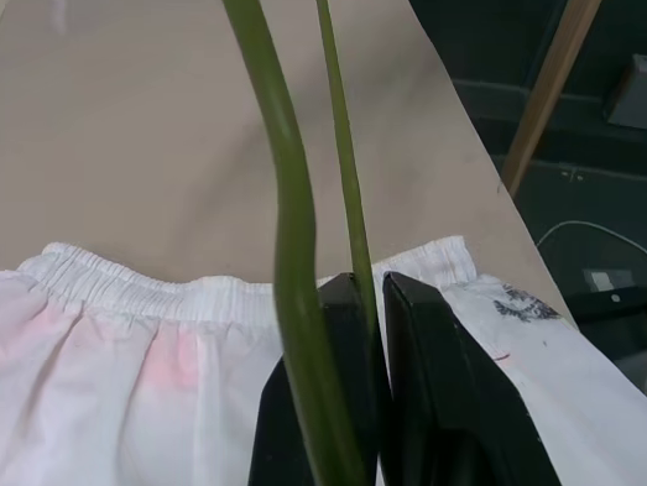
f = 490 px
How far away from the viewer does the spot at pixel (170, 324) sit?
Along the camera's viewing axis, the spot at pixel (170, 324) is 233 millimeters out.
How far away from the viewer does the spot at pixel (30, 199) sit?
Along the camera's viewing axis, the spot at pixel (30, 199) is 310 millimeters out.
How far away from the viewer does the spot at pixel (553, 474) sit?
Along the camera's viewing axis, the spot at pixel (553, 474) is 56 millimeters out.
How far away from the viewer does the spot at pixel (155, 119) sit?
Along the camera's viewing axis, the spot at pixel (155, 119) is 364 millimeters out.
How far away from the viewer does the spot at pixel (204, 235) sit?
Along the camera's viewing axis, the spot at pixel (204, 235) is 293 millimeters out.
